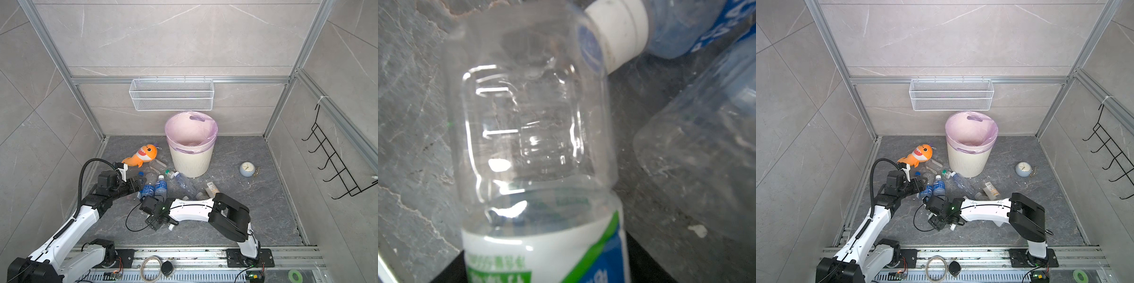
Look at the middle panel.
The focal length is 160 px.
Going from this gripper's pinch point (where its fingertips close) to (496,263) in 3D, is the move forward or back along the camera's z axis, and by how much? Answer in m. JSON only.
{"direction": "back", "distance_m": 0.045}

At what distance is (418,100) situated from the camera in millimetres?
109

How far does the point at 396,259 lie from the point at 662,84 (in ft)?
0.753

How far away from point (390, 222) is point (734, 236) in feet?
0.816

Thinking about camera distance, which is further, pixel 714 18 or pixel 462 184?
pixel 462 184

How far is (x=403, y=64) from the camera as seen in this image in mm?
108

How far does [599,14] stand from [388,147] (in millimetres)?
162

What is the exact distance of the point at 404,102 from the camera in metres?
0.108

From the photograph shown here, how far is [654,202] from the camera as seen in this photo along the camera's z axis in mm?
117

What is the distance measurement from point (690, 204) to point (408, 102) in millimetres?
214

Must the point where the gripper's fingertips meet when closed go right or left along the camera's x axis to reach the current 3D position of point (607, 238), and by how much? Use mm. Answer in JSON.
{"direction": "right", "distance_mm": 22}

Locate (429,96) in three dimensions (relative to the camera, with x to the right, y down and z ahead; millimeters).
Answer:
(-101, -31, 109)

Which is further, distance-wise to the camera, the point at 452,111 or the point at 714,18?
the point at 452,111

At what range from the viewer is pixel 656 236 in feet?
0.385

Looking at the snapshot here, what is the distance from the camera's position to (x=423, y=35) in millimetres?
108

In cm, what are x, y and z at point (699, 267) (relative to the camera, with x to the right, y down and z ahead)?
(9.2, 8.3, 11.9)

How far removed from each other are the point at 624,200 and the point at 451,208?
12.6 centimetres

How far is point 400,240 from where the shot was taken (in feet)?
0.360

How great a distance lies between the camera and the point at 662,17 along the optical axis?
0.074m

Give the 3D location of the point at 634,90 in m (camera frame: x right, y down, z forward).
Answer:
(0.046, -0.033, 0.115)

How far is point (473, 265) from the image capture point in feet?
0.173

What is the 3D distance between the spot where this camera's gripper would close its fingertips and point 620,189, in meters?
0.054

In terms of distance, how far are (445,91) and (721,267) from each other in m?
0.228

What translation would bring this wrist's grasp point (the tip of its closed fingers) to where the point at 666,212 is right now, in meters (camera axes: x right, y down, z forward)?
(0.078, -0.004, 0.023)
